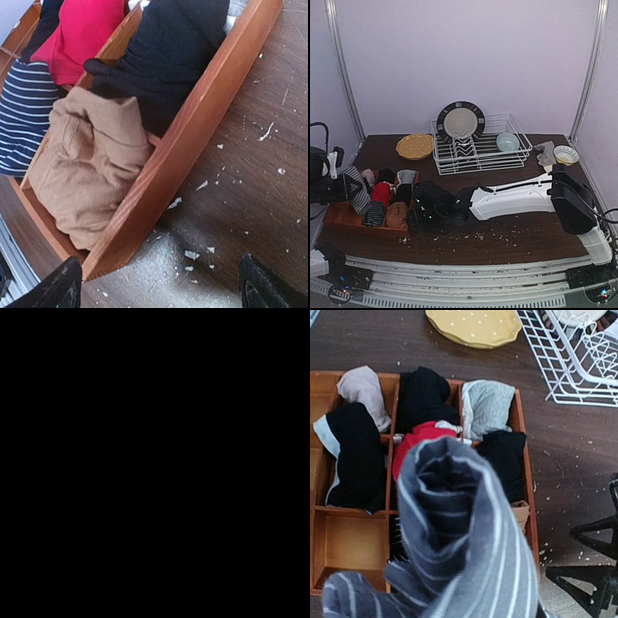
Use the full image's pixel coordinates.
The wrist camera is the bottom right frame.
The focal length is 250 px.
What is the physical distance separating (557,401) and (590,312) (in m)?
0.260

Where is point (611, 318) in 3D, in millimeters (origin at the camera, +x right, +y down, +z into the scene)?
(342, -347, 449)

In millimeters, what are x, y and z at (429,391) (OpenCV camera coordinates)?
(-42, -87, 292)

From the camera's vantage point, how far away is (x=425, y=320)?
42.4cm

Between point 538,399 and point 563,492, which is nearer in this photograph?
point 563,492

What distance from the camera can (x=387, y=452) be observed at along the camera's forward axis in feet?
0.926

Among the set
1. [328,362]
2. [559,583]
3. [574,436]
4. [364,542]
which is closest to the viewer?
[559,583]

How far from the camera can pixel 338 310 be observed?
0.390m

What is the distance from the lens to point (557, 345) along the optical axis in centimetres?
48.6

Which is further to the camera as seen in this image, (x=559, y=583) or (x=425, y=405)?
(x=425, y=405)

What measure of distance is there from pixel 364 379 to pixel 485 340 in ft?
0.820

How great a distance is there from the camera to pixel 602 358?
0.517 metres

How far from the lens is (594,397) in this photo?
1.512 feet

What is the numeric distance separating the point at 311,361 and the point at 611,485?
17.78 inches

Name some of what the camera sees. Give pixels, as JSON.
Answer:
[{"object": "striped roll", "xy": [451, 529]}]

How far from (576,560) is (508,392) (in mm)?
263

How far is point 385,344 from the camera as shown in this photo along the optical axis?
383 millimetres

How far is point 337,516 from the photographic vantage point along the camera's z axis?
27.4cm
